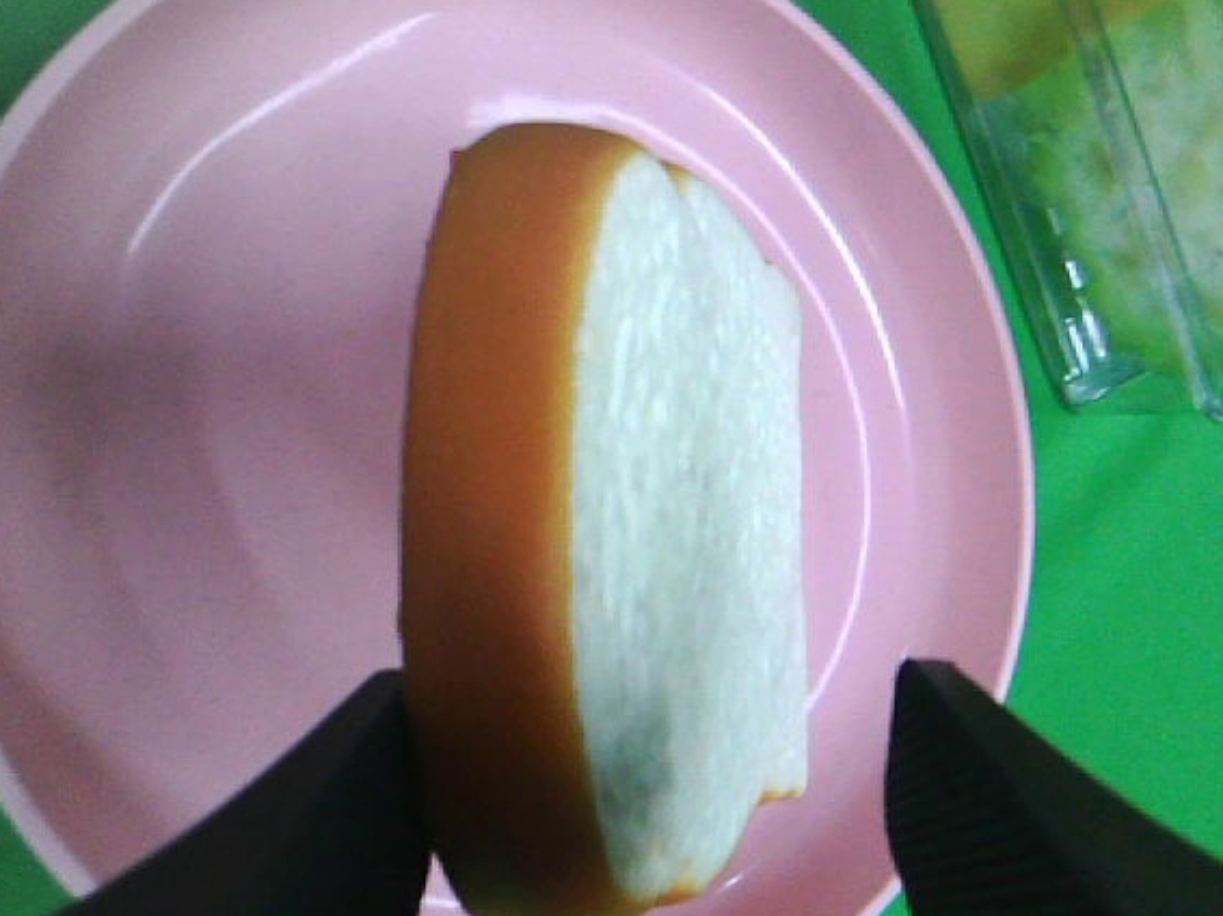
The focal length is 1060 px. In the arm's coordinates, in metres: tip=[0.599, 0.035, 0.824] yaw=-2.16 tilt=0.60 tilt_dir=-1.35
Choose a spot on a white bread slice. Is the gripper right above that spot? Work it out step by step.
White bread slice: pixel (606, 614)
Spot straight below the gripper: (657, 740)
Offset right in the picture ≈ -0.014 m
Offset up in the picture ≈ 0.016 m
Picture right, in the arm's axes = (cos(yaw), sin(yaw)) = (cos(-2.16), sin(-2.16)) = (-0.556, -0.831)
Picture up, in the arm's axes = (-sin(yaw), cos(yaw)) = (0.831, -0.556)
Move = offset right × picture right + offset up × picture up = -0.014 × (-0.556, -0.831) + 0.016 × (0.831, -0.556) = (0.021, 0.003) m
Goal = tip + move = (0.599, 0.035) + (0.021, 0.003) = (0.620, 0.038) m
Distance to move = √(0.021² + 0.003²) = 0.021 m
Lined up (within 0.02 m)? 0.021 ≥ 0.02, so no
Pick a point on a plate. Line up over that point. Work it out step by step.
Plate: pixel (202, 199)
Spot straight below the gripper: (657, 740)
Offset right in the picture ≈ -0.045 m
Offset up in the picture ≈ 0.078 m
Picture right, in the arm's axes = (cos(yaw), sin(yaw)) = (cos(-2.16), sin(-2.16)) = (-0.556, -0.831)
Picture up, in the arm's axes = (-sin(yaw), cos(yaw)) = (0.831, -0.556)
Move = offset right × picture right + offset up × picture up = -0.045 × (-0.556, -0.831) + 0.078 × (0.831, -0.556) = (0.090, -0.006) m
Goal = tip + move = (0.599, 0.035) + (0.090, -0.006) = (0.689, 0.029) m
Distance to move = √(0.090² + (-0.006)²) = 0.090 m
Already lined up (within 0.02 m)? 0.090 ≥ 0.02, so no
